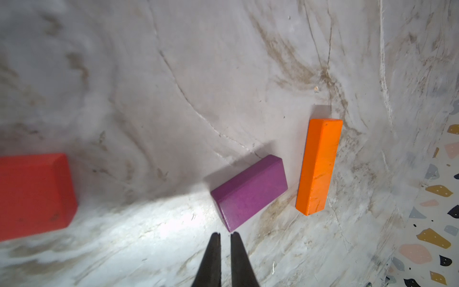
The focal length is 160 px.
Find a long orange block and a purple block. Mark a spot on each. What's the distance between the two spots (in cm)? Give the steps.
Long orange block: pixel (324, 130), depth ≈ 13.8 cm
Purple block: pixel (247, 192), depth ≈ 11.7 cm
Difference in the image plane ≈ 8.2 cm
Depth difference = 13.8 − 11.7 = 2.1 cm
Distance = √(difference in the image plane² + depth difference²) = √(8.2² + 2.1²) = 8.5 cm
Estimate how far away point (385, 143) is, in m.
0.237
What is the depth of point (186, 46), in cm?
8.7
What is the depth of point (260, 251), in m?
0.162
